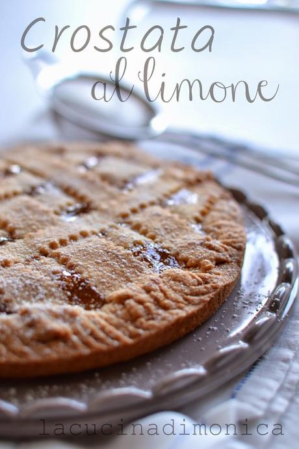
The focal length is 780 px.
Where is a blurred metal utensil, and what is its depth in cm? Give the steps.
Position in the image: (88, 108)
Opposite edges: (25, 59), (162, 132)
Span in pixels = √((162 - 25)² + (132 - 59)²) = 155 px
True span ≈ 12.0 cm
Depth = focal length × true span / span in pixels = 780 × 12.0 / 155 = 60.4 cm
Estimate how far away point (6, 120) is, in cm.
60.1
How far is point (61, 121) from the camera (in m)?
0.61
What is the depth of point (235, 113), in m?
0.64
